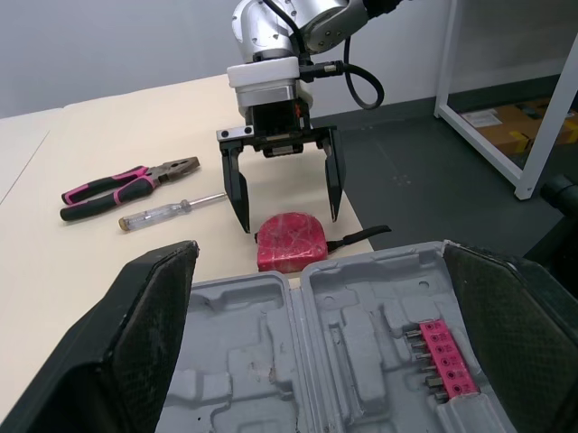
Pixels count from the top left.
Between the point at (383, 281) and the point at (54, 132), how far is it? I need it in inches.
22 inches
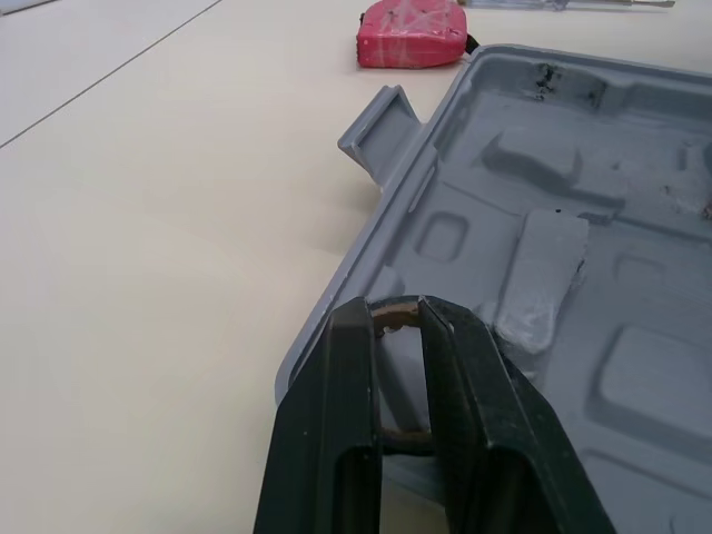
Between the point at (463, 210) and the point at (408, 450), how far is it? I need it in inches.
4 inches
